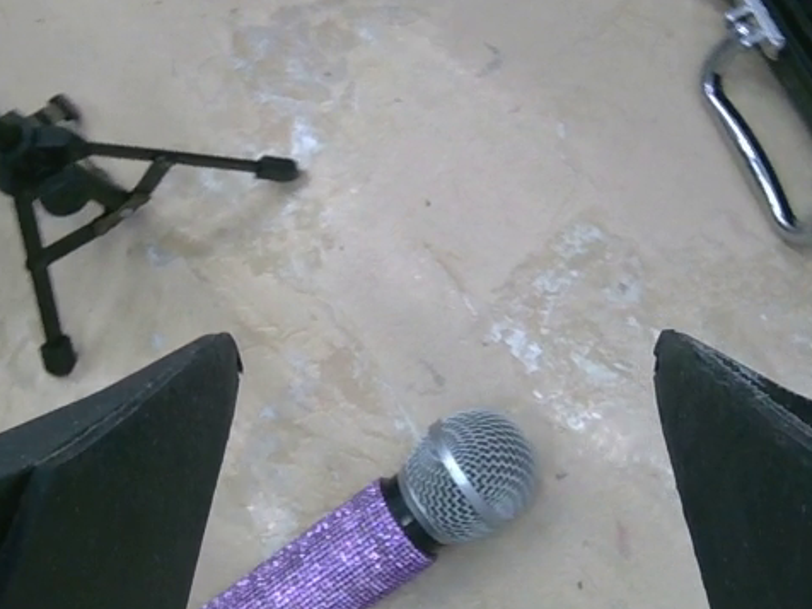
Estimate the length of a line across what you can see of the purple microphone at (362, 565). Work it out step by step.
True span ≈ 3.8 cm
Edge pixels: (330, 514), (382, 596)
Span in pixels = √((382 - 330)² + (596 - 514)²) = 97 px
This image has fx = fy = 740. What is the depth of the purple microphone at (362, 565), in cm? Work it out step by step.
Depth = focal length · true span / span in pixels = 740 · 3.8 / 97 = 29.0 cm
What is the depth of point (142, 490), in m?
0.105
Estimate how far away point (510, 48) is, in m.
0.394
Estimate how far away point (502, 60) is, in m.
0.392
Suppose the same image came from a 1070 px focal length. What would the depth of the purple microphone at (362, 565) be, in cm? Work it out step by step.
Depth = focal length · true span / span in pixels = 1070 · 3.8 / 97 = 41.9 cm
